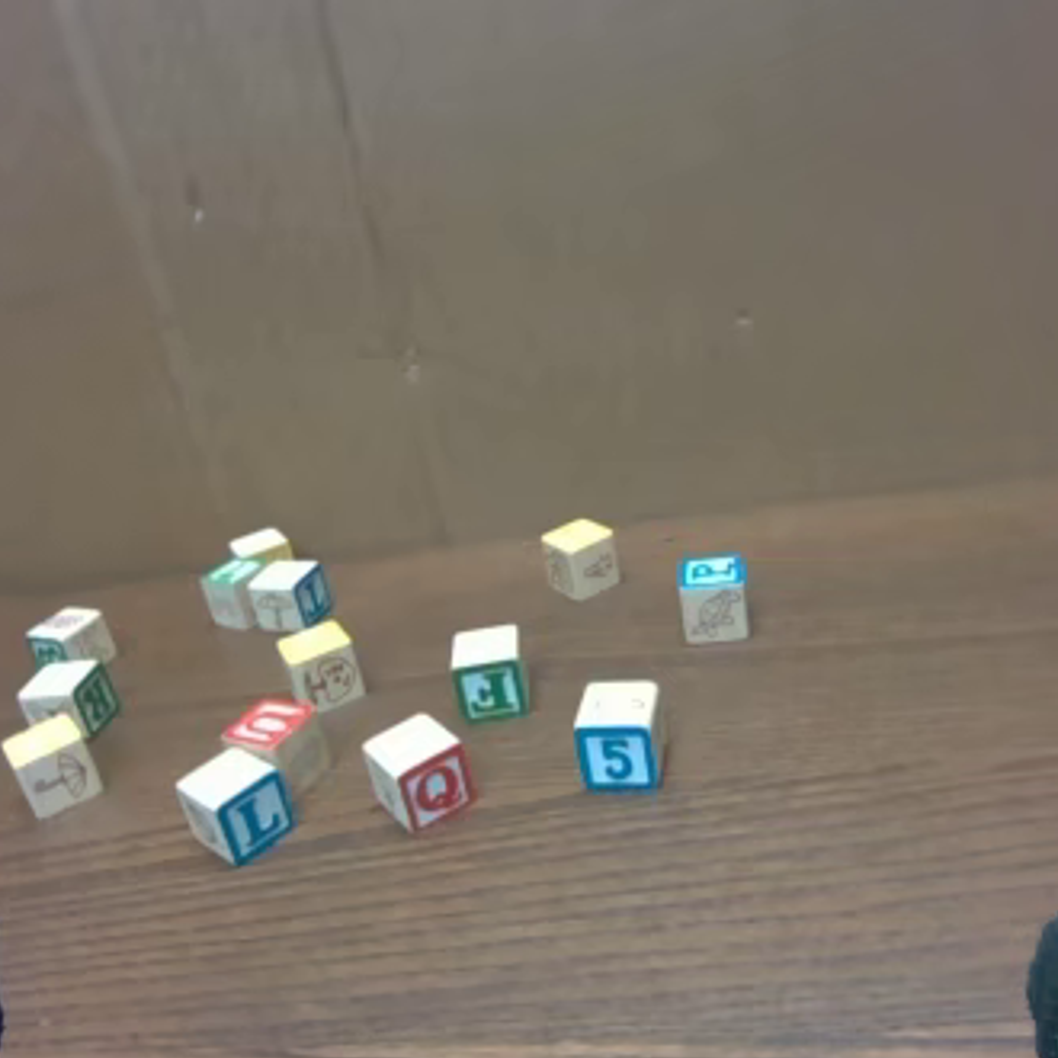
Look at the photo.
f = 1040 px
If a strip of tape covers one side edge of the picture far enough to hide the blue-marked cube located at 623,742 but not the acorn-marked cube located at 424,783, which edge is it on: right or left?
right
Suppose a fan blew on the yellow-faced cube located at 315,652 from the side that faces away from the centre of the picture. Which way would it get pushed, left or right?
right
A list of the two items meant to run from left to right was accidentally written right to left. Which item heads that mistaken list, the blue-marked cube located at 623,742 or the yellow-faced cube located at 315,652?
the blue-marked cube
